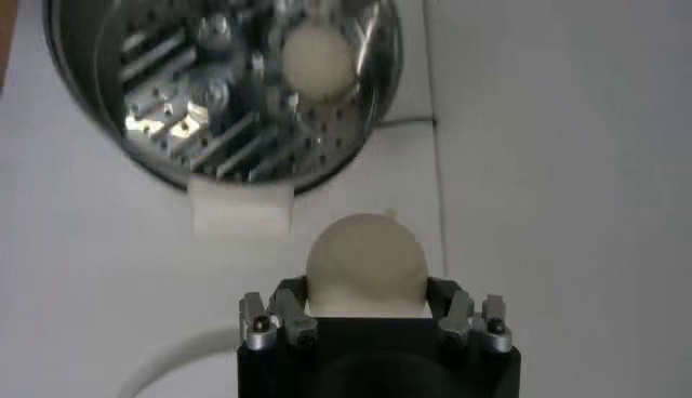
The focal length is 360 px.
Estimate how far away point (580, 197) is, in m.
0.626
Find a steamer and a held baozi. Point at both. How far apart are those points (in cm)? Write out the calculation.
Steamer: at (162, 98), depth: about 35.0 cm
Held baozi: at (366, 267), depth: about 21.5 cm
Difference in the image plane: about 24.2 cm
Depth difference = 35.0 - 21.5 = 13.5 cm
Distance = sqrt(difference in the image plane^2 + depth difference^2) = sqrt(24.2^2 + 13.5^2) = 27.7 cm
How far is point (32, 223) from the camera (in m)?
0.424
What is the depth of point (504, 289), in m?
0.556
